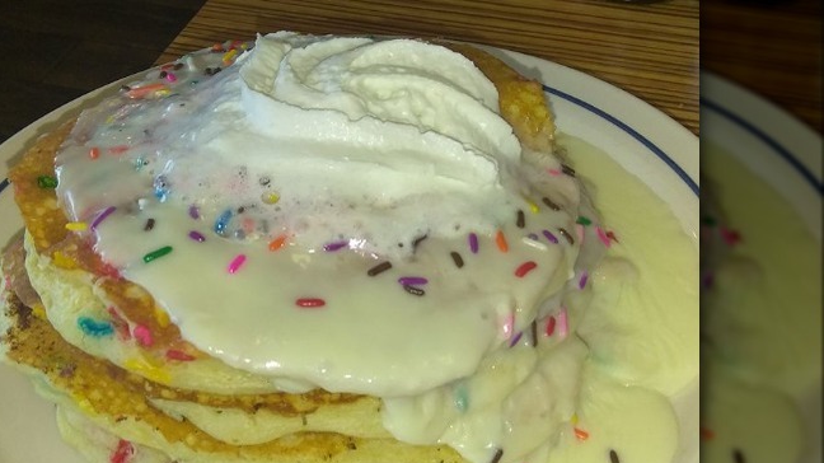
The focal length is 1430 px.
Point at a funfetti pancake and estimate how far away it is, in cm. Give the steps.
Pixel: (307, 276)
Endpoints: (1, 286), (612, 266)
Apparent size = √((612 - 1)² + (286 - 266)²) = 611 px
True size ≈ 14.0 cm
Distance = focal length · true size / apparent size = 1430 · 14.0 / 611 = 32.8 cm
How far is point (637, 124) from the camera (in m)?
0.411
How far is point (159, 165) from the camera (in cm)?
34.2
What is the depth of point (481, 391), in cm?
32.2
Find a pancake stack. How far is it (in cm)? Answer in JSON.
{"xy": [254, 405], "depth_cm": 31.8}
